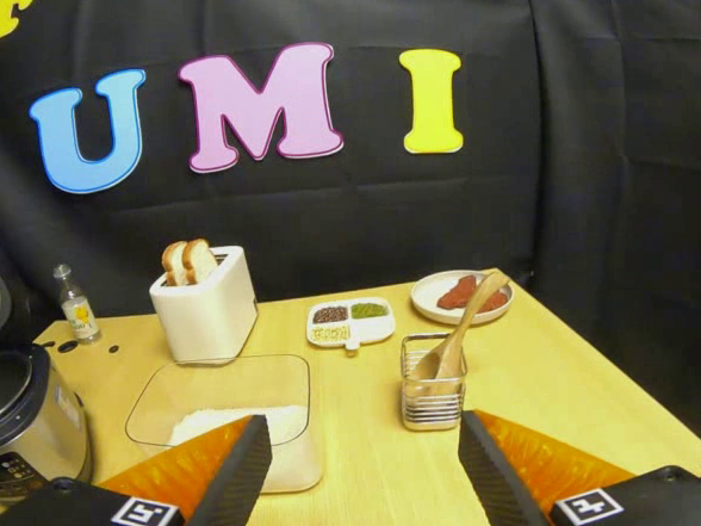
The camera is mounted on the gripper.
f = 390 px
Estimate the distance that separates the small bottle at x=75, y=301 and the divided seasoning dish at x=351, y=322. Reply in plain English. distance from the small bottle at x=75, y=301 to the divided seasoning dish at x=351, y=322 is roughly 0.585m
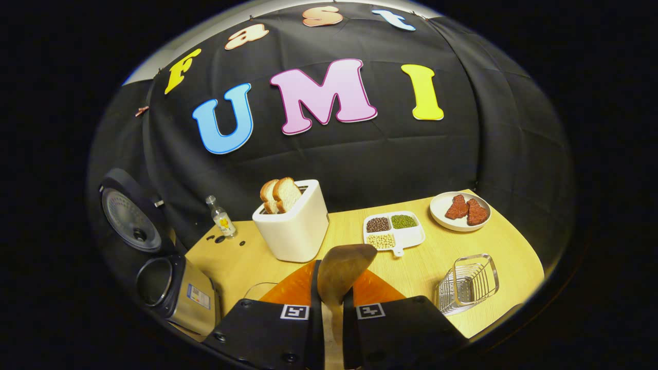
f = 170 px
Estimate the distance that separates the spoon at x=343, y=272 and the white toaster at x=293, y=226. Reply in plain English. distance from the spoon at x=343, y=272 to the white toaster at x=293, y=226 is roughly 0.256m
